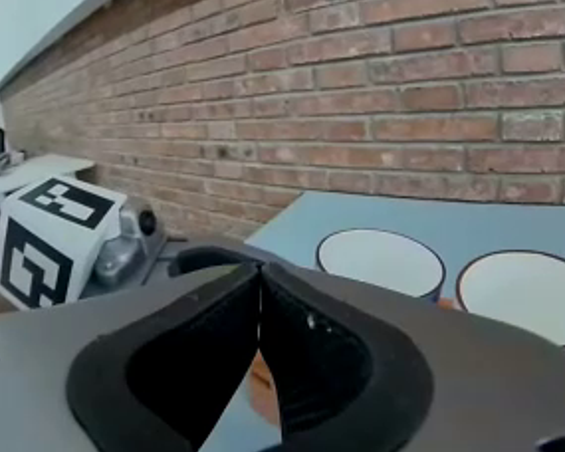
* **the blue cup seen at [381, 260] z distance from camera (mm):** 189
* **the point at [326, 147] z-depth (mm):** 642
* **camera-to-point at [16, 88] distance (mm):** 1876
* **farthest of the point at [195, 76] and the point at [14, 18]:** point at [14, 18]
* **the point at [88, 169] depth from viewpoint (mm):** 1396
* **less depth (the point at [468, 66] vs the point at [272, 46]):** point at [468, 66]
